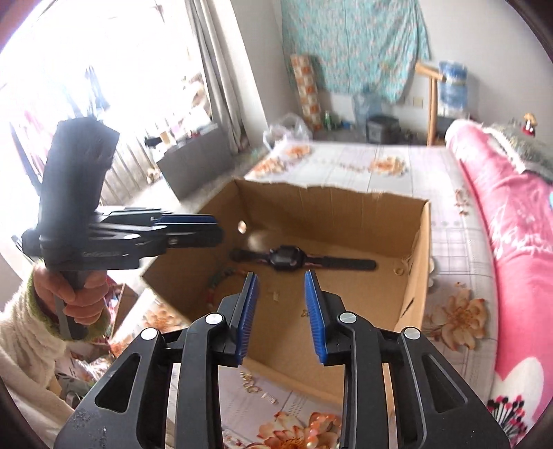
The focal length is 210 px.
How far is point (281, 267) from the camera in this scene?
0.32 metres

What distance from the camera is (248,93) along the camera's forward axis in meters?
1.56

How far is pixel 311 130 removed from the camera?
1905mm

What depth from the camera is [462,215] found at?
0.28m

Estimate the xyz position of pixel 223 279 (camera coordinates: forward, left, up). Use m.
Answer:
(0.335, 0.097, -0.087)

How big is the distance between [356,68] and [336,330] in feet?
6.90

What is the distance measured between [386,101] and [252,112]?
1239 mm

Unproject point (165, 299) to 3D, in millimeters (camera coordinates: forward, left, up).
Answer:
(265, 172, -106)

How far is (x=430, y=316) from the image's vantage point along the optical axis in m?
0.20

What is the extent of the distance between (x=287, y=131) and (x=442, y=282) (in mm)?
1689

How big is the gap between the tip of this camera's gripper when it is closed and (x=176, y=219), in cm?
11.8

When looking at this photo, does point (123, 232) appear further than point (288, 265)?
No

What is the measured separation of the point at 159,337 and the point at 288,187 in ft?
0.87

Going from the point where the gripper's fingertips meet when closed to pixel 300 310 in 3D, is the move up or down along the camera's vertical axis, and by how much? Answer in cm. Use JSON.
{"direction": "down", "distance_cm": 7.5}

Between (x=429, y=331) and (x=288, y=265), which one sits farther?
(x=288, y=265)

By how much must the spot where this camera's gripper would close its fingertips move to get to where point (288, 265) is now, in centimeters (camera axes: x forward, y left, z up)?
(18.4, -0.9, -2.1)

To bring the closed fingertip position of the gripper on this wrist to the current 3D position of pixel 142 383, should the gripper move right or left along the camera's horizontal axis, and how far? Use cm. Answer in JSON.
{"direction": "left", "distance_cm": 4.3}

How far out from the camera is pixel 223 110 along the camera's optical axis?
1644 mm

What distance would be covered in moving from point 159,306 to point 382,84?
2120 millimetres

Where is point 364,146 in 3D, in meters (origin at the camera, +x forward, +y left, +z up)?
(0.586, -0.252, 0.250)

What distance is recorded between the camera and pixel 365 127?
1.63 meters

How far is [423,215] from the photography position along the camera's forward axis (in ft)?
0.68

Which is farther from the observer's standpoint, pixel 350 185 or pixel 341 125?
pixel 341 125

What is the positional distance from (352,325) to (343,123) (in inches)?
85.97

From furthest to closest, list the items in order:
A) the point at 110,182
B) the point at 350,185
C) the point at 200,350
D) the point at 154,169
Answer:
the point at 154,169 > the point at 110,182 > the point at 350,185 > the point at 200,350

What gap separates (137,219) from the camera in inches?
6.92

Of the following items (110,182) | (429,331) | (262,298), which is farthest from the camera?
(110,182)
